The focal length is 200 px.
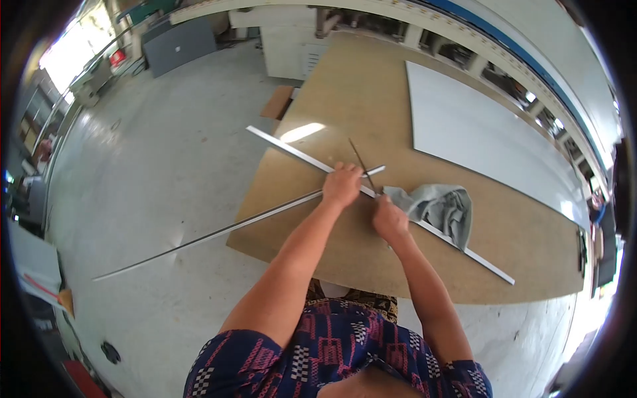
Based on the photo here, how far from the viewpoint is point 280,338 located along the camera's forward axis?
6.93 inches

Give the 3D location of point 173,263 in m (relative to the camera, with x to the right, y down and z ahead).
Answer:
(-0.886, 0.451, 0.942)

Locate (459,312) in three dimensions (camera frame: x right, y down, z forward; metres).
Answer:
(0.865, 0.761, 0.862)

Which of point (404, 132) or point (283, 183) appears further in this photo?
point (404, 132)

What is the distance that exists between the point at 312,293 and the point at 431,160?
1.725 feet

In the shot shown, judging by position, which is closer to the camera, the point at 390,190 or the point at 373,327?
the point at 373,327

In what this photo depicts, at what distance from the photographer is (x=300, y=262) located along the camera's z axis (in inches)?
11.76

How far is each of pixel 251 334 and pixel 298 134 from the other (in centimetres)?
54.3

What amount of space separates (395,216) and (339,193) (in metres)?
0.137

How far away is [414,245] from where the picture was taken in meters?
0.371

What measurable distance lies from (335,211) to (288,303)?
0.758ft

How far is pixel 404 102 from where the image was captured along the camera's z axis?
2.077 ft

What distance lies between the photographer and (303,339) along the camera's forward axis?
0.191 metres

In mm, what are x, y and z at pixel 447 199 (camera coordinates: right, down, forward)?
(378, 31, 517)

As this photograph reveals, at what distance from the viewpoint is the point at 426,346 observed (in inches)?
8.11

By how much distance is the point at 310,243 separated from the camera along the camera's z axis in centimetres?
34.0

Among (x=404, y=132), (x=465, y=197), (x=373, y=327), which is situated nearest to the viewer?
(x=373, y=327)

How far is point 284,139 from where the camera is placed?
0.601 m

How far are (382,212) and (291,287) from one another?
26.3 centimetres

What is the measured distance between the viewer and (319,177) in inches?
21.58

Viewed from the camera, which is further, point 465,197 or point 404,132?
point 404,132

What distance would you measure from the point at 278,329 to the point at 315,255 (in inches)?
6.42

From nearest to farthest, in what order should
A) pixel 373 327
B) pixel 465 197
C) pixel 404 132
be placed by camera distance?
pixel 373 327 < pixel 465 197 < pixel 404 132
